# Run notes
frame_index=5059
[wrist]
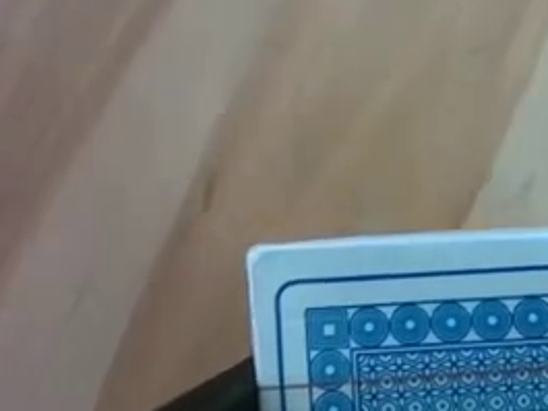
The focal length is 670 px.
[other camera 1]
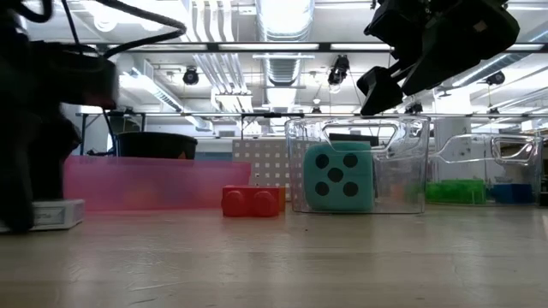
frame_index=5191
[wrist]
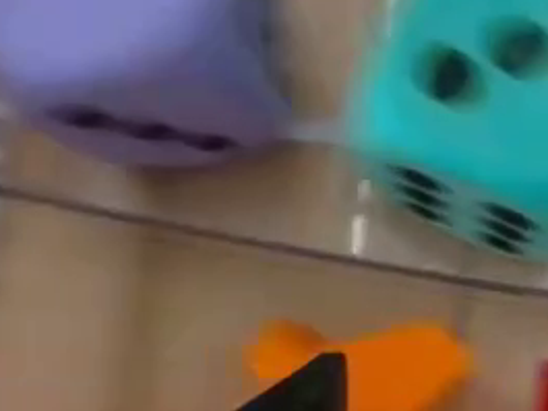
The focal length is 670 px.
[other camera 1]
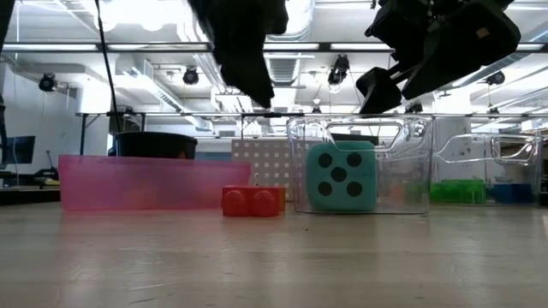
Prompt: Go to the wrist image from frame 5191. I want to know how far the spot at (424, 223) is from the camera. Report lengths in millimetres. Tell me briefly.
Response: 255 mm or so.

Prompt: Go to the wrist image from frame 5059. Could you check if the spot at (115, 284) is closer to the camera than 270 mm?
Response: yes

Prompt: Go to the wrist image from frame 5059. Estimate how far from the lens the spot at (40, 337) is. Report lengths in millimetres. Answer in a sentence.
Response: I'd estimate 120 mm.

